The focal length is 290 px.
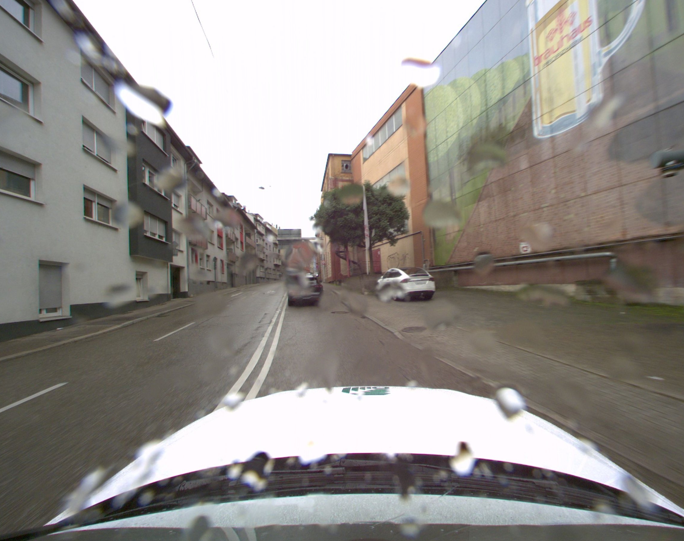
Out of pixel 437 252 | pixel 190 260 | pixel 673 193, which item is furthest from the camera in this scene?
pixel 190 260

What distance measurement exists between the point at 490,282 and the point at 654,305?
771 cm

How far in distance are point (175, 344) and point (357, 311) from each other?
692 cm

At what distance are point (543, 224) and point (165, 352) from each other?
16958mm

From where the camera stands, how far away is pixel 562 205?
1353cm

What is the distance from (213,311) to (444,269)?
15.8m

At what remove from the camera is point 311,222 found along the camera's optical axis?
22.9 metres

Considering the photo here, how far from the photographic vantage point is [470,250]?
63.4 feet

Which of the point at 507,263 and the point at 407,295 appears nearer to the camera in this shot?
the point at 407,295

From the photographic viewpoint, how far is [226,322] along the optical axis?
10897mm

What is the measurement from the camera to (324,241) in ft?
159

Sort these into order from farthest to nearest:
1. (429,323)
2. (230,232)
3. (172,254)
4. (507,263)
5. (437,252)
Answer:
(230,232), (437,252), (172,254), (507,263), (429,323)

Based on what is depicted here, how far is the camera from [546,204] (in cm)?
1429

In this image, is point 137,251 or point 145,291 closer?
point 137,251

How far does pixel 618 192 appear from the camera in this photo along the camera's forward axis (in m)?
11.4

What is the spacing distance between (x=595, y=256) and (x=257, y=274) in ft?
186

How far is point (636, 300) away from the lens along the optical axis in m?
10.4

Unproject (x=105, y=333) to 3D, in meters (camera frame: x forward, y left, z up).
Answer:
(10.66, 8.14, -2.17)

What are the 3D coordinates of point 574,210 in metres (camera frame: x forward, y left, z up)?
(12.98, -11.03, 2.77)

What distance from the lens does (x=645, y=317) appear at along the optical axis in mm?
8451

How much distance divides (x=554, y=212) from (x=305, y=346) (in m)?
14.4

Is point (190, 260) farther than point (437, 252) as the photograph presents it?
Yes

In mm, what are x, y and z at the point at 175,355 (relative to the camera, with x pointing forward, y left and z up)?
(6459, 3540, -1809)
